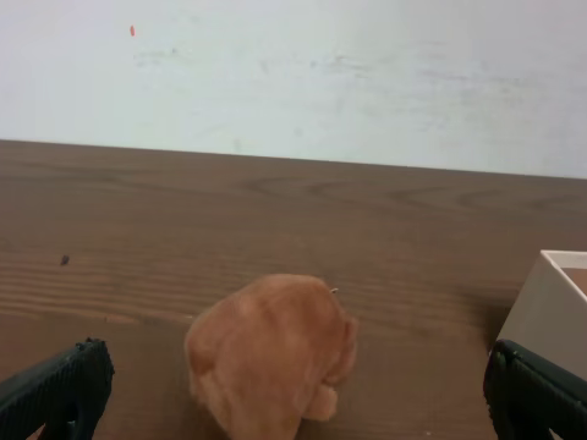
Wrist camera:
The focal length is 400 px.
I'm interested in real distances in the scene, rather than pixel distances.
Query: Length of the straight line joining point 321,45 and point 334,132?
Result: ~119 millimeters
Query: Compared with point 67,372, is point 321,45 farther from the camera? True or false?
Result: True
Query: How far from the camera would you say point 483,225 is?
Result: ~483 millimeters
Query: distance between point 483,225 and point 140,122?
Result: ~490 millimeters
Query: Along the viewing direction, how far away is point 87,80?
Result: ~550 millimeters
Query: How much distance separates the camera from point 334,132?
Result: ~576 millimeters
